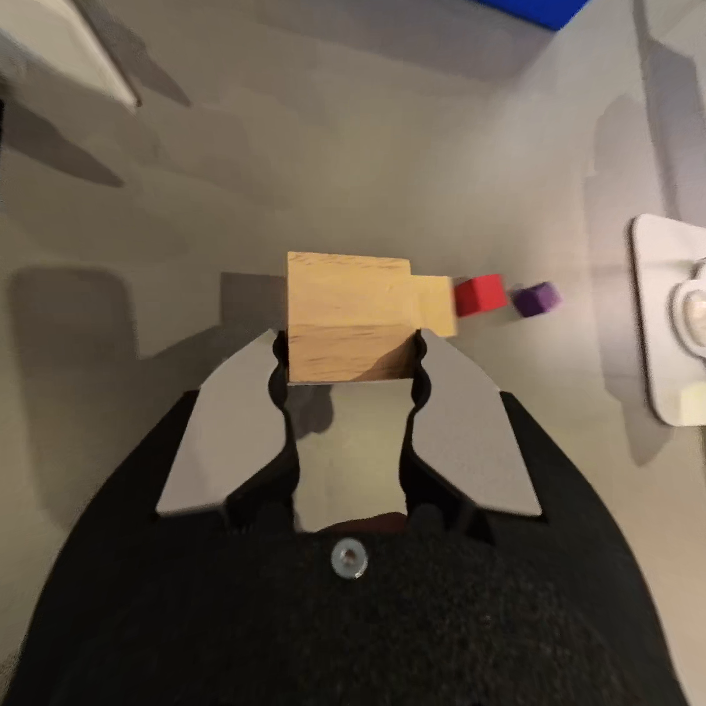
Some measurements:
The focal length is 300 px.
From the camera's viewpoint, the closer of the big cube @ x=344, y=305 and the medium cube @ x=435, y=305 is the big cube.
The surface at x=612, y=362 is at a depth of 28.5 cm.
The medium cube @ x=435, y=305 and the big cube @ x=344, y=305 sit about 9.0 cm from each other.
